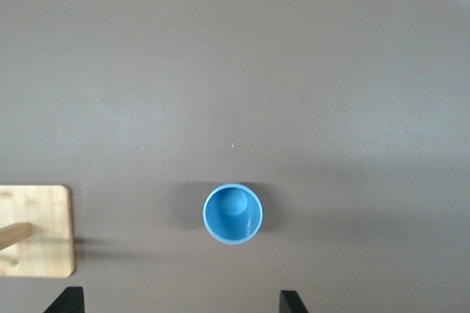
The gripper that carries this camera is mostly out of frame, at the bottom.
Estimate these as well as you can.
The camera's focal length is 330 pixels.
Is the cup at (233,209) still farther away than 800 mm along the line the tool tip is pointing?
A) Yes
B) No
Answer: B
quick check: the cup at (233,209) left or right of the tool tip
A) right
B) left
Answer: A
